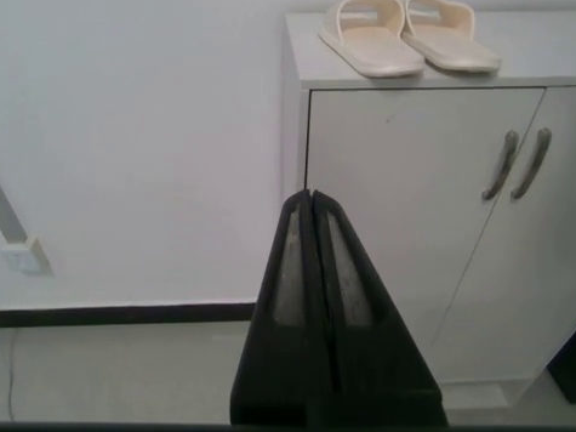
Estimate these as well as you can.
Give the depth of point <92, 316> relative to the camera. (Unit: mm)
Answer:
Roughly 852 mm.
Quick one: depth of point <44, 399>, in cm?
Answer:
It's about 76 cm away.
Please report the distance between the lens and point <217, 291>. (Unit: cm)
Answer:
85 cm, roughly.
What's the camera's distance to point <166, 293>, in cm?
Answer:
84 cm or so.
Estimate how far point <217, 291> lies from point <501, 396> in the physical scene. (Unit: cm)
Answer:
approx 64 cm
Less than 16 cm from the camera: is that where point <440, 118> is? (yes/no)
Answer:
no
